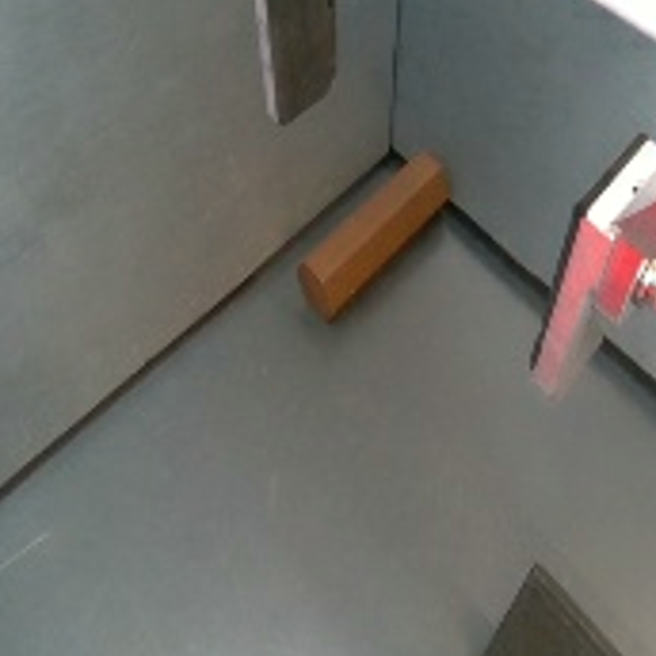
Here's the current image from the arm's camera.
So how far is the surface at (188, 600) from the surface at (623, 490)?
roughly 9 inches
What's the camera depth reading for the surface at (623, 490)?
Roughly 12 inches from the viewpoint.
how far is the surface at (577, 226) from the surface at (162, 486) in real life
10 inches
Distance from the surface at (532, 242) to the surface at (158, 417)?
Best guess: 9 inches.
